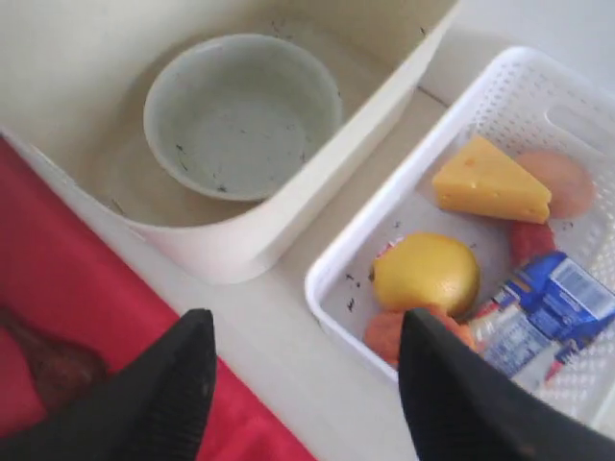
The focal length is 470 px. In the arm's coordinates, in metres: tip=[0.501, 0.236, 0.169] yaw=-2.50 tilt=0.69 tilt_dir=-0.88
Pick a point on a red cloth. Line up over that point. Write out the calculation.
Red cloth: at (64, 282)
Spot straight below the gripper: (309, 362)
Error right in the image: about -0.161 m
Error up in the image: about 0.048 m
Image right, in the arm's axes = (cos(yaw), sin(yaw)) = (cos(-2.50), sin(-2.50)) = (-0.801, -0.598)
Image up, in the arm's axes = (-sin(yaw), cos(yaw)) = (0.598, -0.801)
Move = error right * image right + error up * image up = -0.161 * (-0.801, -0.598) + 0.048 * (0.598, -0.801) = (0.158, 0.058) m
Target = tip + move = (0.501, 0.236) + (0.158, 0.058) = (0.659, 0.294) m
Length of the move = sqrt(0.158^2 + 0.058^2) = 0.168 m
Already lined up (within 0.02 m)? 0.168 >= 0.02, so no
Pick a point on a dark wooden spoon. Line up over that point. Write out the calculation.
Dark wooden spoon: at (64, 369)
Spot straight below the gripper: (309, 362)
Error right in the image: about -0.149 m
Error up in the image: about -0.005 m
Image right, in the arm's axes = (cos(yaw), sin(yaw)) = (cos(-2.50), sin(-2.50)) = (-0.801, -0.598)
Image up, in the arm's axes = (-sin(yaw), cos(yaw)) = (0.598, -0.801)
Move = error right * image right + error up * image up = -0.149 * (-0.801, -0.598) + (-0.005) * (0.598, -0.801) = (0.116, 0.093) m
Target = tip + move = (0.501, 0.236) + (0.116, 0.093) = (0.617, 0.329) m
Length of the move = sqrt(0.116^2 + 0.093^2) = 0.149 m
Already lined up (within 0.02 m)? 0.149 >= 0.02, so no
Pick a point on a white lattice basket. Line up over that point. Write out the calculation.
White lattice basket: at (526, 103)
Spot straight below the gripper: (309, 362)
Error right in the image: about 0.143 m
Error up in the image: about 0.164 m
Image right, in the arm's axes = (cos(yaw), sin(yaw)) = (cos(-2.50), sin(-2.50)) = (-0.801, -0.598)
Image up, in the arm's axes = (-sin(yaw), cos(yaw)) = (0.598, -0.801)
Move = error right * image right + error up * image up = 0.143 * (-0.801, -0.598) + 0.164 * (0.598, -0.801) = (-0.016, -0.217) m
Target = tip + move = (0.501, 0.236) + (-0.016, -0.217) = (0.485, 0.019) m
Length of the move = sqrt((-0.016)^2 + (-0.217)^2) = 0.218 m
Already lined up (within 0.02 m)? 0.218 >= 0.02, so no
